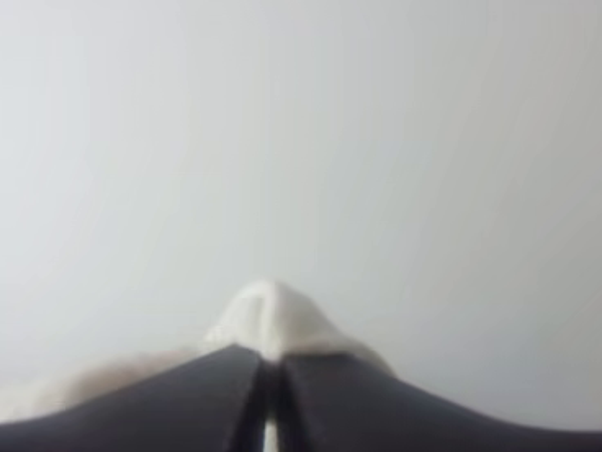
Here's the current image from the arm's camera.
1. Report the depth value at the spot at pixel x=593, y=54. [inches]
15.5 inches or so.
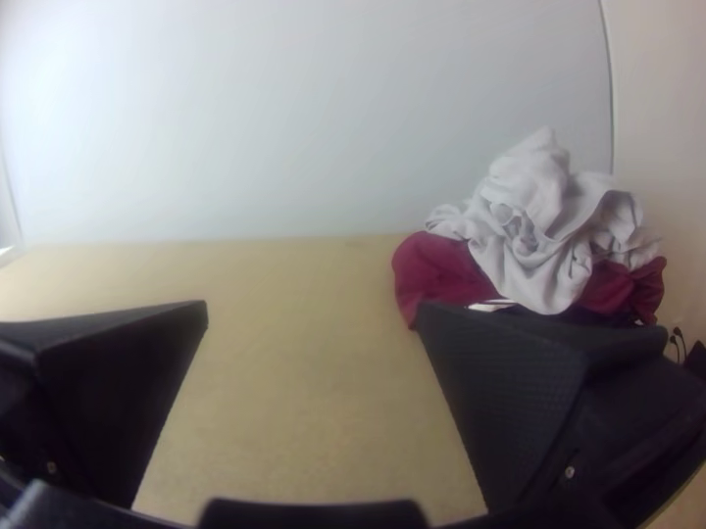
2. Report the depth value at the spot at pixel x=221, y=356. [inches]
12.2 inches or so.
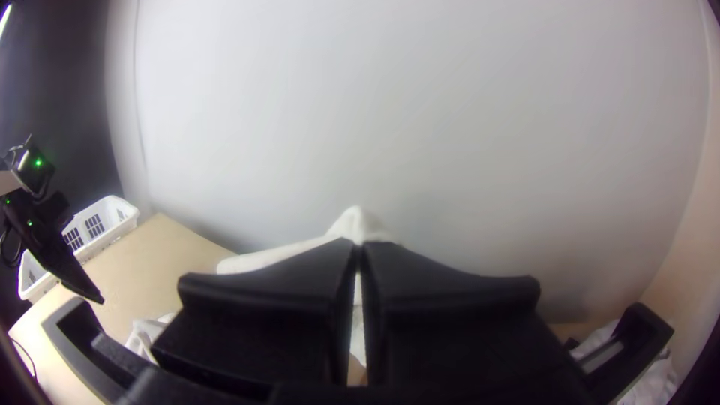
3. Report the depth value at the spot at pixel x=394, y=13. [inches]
14.3 inches or so.
